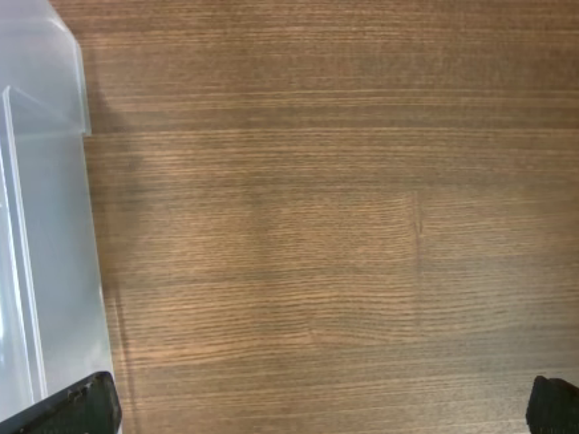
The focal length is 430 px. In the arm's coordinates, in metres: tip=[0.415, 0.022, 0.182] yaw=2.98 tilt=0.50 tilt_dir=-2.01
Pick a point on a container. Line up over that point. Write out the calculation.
Container: at (9, 47)
Where the gripper would land: (293, 304)
Gap right in the picture ≈ -0.116 m
Gap up in the picture ≈ 0.111 m
Picture right, in the arm's axes = (cos(yaw), sin(yaw)) = (cos(2.98), sin(2.98)) = (-0.987, 0.161)
Picture up, in the arm's axes = (-sin(yaw), cos(yaw)) = (-0.161, -0.987)
Move = gap right × picture right + gap up × picture up = -0.116 × (-0.987, 0.161) + 0.111 × (-0.161, -0.987) = (0.097, -0.128) m
Target = tip + move = (0.415, 0.022) + (0.097, -0.128) = (0.512, -0.106) m
Length of the move = √(0.097² + (-0.128)²) = 0.161 m
Already lined up (within 0.02 m)? 0.161 ≥ 0.02, so no
